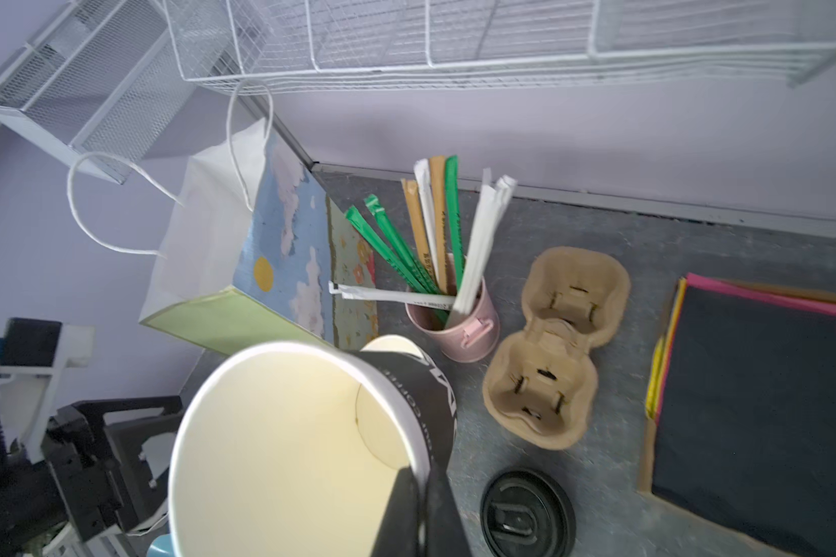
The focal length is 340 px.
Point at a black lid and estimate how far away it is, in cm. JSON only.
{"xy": [525, 508], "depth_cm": 33.1}
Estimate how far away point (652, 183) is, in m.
0.459
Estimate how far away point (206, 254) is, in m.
0.387
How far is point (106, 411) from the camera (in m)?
0.315
